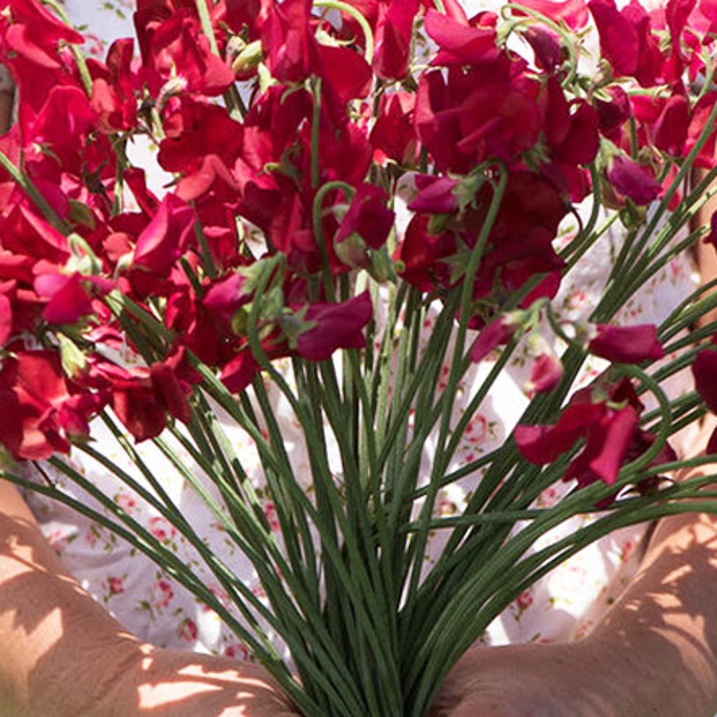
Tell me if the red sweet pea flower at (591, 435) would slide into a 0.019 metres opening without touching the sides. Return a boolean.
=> False
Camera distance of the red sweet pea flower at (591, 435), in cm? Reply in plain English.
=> In camera coordinates, the red sweet pea flower at (591, 435) has a depth of 115.8 centimetres.
